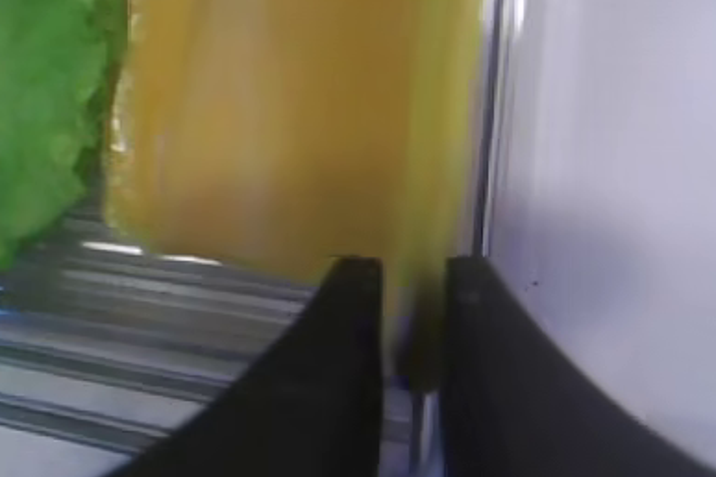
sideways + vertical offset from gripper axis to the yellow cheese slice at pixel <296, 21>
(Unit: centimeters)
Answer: In the gripper's own frame, pointing the fingers straight at the yellow cheese slice at pixel <296, 21> calls for a shift of 2.0 centimeters to the left and 2.9 centimeters up.
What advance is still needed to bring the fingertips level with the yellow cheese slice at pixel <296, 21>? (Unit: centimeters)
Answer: That'd be 5.2 centimeters.
